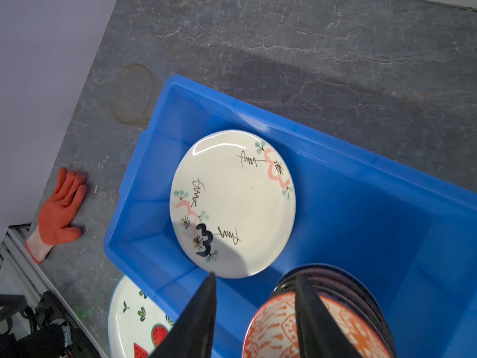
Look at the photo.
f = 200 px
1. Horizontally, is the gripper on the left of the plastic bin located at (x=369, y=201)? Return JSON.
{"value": true}
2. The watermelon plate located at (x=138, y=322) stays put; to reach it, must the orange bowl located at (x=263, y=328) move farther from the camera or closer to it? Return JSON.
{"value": "farther"}
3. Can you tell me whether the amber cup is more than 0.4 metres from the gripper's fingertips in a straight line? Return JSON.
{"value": false}
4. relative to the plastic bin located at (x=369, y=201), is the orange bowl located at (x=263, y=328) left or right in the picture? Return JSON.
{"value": "left"}
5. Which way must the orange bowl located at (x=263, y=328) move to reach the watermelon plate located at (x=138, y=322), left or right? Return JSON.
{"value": "left"}
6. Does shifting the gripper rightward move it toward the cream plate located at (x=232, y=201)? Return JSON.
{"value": false}
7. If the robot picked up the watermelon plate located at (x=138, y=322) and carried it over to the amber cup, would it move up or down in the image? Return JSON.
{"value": "up"}
